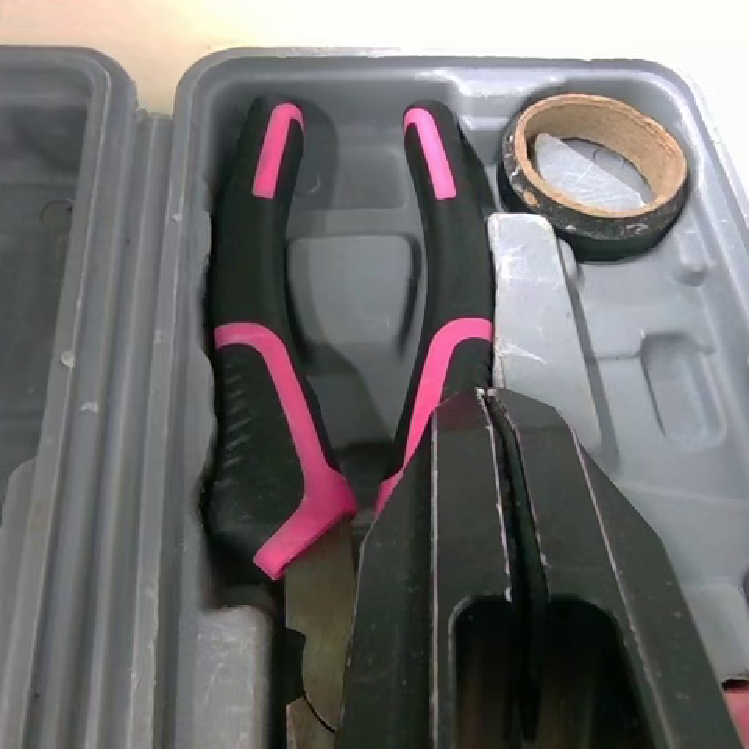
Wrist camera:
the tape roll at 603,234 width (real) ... 3.9 cm
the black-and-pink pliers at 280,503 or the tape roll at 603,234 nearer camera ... the black-and-pink pliers
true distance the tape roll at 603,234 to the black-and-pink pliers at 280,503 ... 8.0 cm
